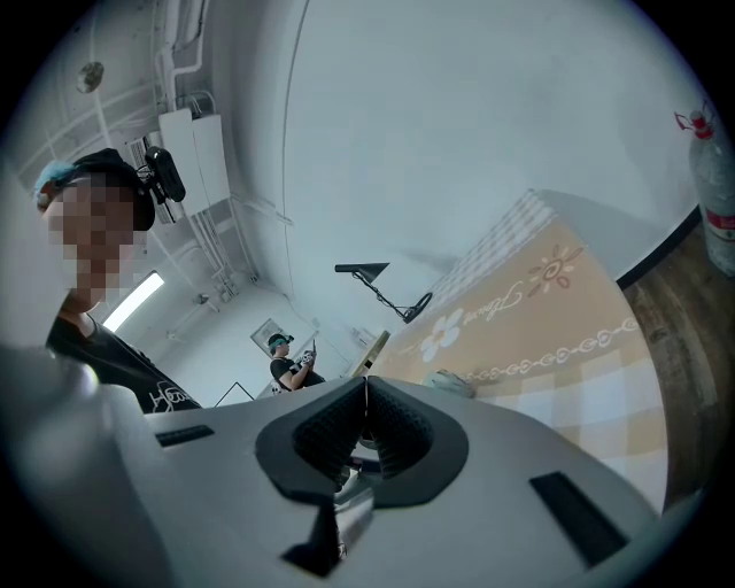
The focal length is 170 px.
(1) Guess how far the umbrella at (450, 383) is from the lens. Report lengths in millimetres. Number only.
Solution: 204
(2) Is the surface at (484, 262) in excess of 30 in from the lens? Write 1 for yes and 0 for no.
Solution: 0
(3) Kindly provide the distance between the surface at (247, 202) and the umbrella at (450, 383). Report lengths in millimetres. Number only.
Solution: 2070
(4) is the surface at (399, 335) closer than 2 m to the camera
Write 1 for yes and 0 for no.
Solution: 1
